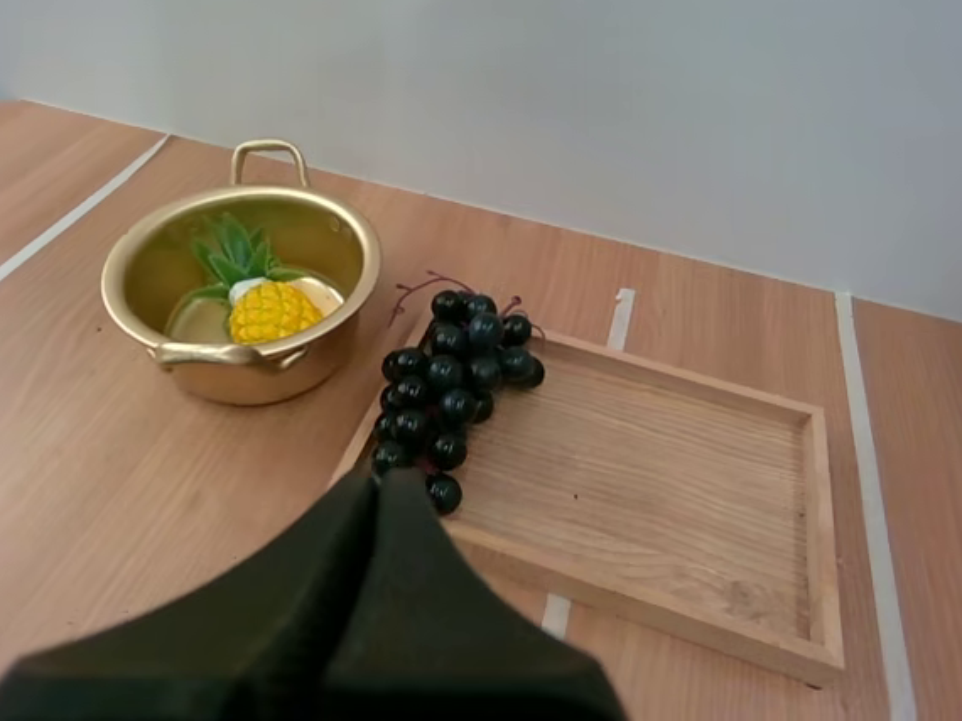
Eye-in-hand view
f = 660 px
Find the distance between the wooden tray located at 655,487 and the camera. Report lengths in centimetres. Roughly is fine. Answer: Around 38 cm.
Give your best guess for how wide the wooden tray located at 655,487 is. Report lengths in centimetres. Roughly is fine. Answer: I'd put it at 20 cm.
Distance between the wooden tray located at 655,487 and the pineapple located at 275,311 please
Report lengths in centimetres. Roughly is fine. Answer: Best guess: 25 cm.
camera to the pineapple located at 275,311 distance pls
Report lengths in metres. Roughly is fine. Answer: 0.39 m.
